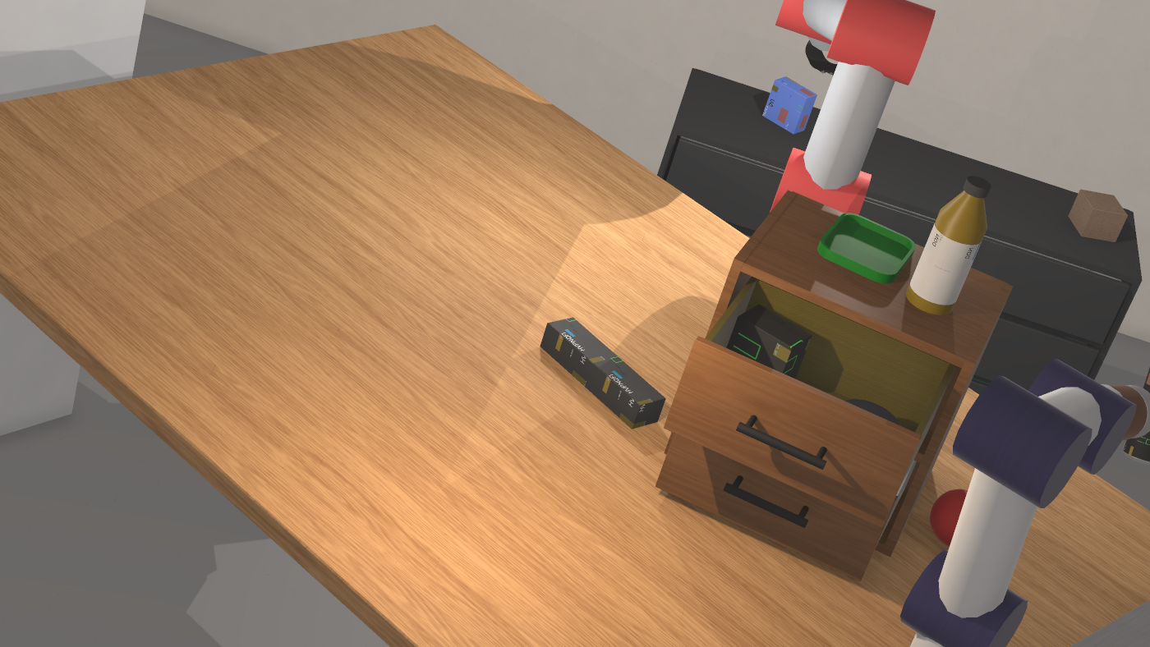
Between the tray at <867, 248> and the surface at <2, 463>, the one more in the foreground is the tray at <867, 248>.
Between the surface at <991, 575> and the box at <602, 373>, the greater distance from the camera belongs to the box at <602, 373>.
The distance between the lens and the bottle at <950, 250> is 254 cm.
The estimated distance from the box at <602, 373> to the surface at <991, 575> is 72 cm.
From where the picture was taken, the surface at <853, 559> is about 257 cm away.
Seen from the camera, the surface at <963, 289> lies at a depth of 267 cm.
